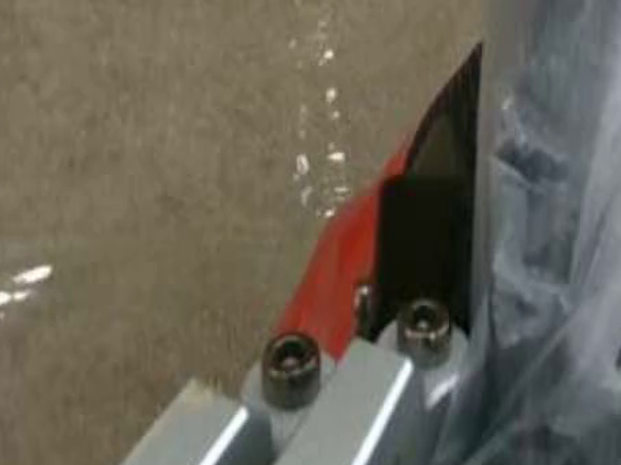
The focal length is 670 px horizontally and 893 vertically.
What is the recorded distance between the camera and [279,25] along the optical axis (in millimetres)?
517

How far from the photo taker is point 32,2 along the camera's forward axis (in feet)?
1.661

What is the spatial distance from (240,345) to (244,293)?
0.085 feet

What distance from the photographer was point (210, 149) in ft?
1.563

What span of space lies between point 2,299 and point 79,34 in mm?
153

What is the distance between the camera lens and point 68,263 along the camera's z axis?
17.42 inches

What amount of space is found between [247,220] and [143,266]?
2.67 inches

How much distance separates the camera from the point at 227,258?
451 millimetres

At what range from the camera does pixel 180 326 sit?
1.421ft

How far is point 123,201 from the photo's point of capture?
1.507 feet

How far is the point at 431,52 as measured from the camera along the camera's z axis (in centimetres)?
52.1

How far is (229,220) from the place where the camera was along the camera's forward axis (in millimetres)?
460

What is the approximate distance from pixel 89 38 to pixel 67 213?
0.344ft

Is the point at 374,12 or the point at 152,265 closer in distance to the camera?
the point at 152,265

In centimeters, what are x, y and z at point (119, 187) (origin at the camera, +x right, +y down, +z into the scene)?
(-12.2, -2.3, 46.2)

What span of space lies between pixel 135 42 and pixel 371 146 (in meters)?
0.180

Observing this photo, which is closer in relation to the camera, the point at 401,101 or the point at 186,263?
the point at 186,263

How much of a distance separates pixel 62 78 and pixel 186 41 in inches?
3.35

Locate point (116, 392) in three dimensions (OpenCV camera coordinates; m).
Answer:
(-0.110, 0.069, 0.418)

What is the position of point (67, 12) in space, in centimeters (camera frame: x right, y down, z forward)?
(-17.2, -12.0, 50.7)

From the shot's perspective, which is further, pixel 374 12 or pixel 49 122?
pixel 374 12
